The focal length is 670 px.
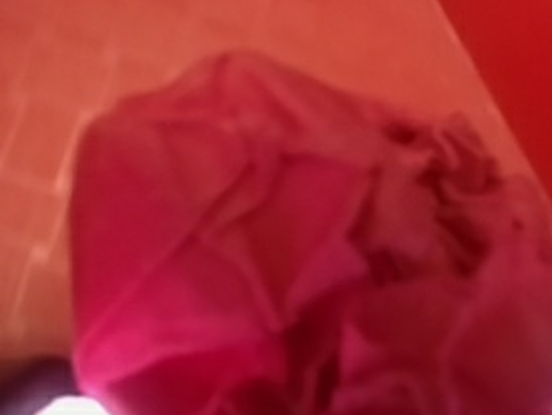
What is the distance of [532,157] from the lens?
8.7 centimetres

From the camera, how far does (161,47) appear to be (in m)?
0.084

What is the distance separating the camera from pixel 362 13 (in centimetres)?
8.8

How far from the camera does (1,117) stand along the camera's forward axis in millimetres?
81

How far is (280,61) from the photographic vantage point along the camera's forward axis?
8.5 centimetres

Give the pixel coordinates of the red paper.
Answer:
(360, 353)

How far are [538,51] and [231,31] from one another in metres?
0.039

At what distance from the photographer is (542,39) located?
0.077 m

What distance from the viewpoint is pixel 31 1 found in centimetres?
8.3

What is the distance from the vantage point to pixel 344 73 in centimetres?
8.6

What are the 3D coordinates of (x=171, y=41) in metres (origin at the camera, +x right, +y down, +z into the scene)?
(-0.013, -0.021, 0.084)

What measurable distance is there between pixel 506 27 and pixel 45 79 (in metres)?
0.058

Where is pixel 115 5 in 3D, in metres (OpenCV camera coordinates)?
(-0.020, -0.025, 0.084)
